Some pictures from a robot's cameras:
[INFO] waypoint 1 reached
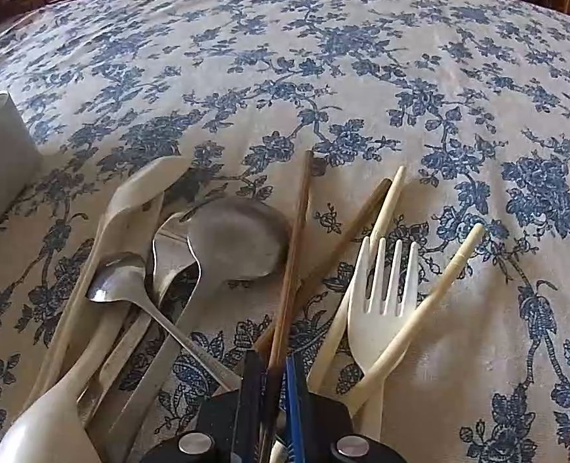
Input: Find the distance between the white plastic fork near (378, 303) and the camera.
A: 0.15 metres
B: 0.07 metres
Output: A
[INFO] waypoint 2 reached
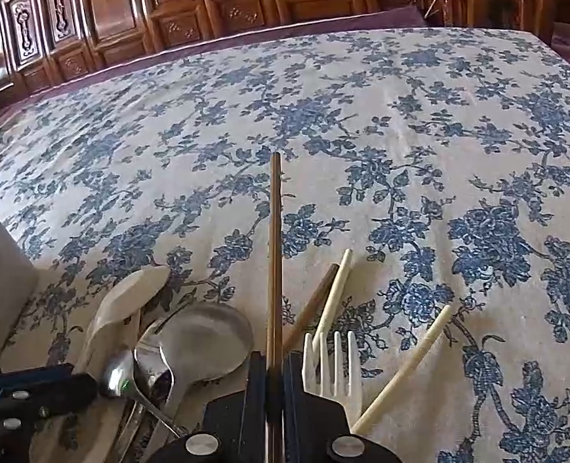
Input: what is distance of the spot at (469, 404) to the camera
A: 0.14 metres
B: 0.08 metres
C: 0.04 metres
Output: A
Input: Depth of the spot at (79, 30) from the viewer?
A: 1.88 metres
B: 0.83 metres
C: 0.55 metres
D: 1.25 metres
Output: D
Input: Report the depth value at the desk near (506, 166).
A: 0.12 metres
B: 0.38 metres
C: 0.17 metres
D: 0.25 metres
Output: D
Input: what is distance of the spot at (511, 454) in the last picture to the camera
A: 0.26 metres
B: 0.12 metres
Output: B
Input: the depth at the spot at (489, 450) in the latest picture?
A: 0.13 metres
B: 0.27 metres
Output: A
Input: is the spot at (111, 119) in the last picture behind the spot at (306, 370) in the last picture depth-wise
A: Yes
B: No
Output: A
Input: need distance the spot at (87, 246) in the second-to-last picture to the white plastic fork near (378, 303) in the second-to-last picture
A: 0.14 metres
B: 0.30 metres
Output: A
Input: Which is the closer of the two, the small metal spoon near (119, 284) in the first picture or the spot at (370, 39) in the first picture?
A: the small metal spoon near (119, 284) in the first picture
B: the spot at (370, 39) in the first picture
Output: A
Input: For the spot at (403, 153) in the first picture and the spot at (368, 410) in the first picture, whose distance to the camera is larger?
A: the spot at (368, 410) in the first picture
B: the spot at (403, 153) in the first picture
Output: B
